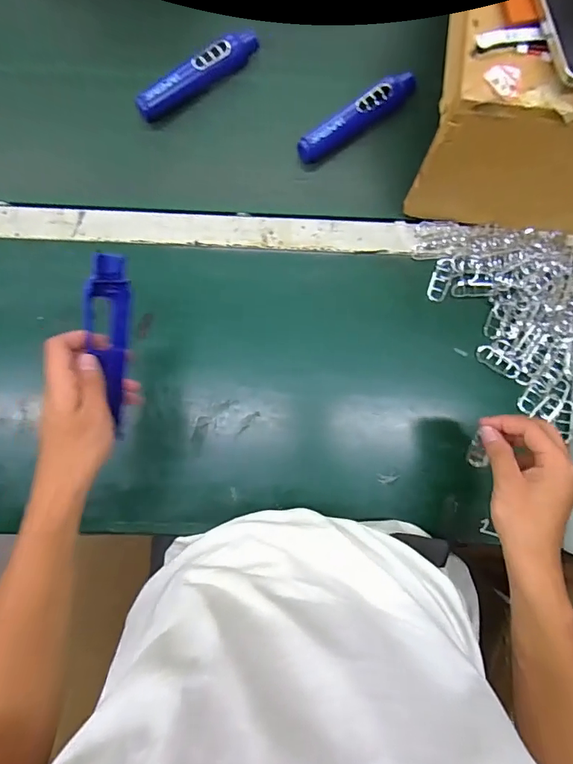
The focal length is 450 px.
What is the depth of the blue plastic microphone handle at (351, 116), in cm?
56.9
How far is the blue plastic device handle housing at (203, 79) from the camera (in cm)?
56.8
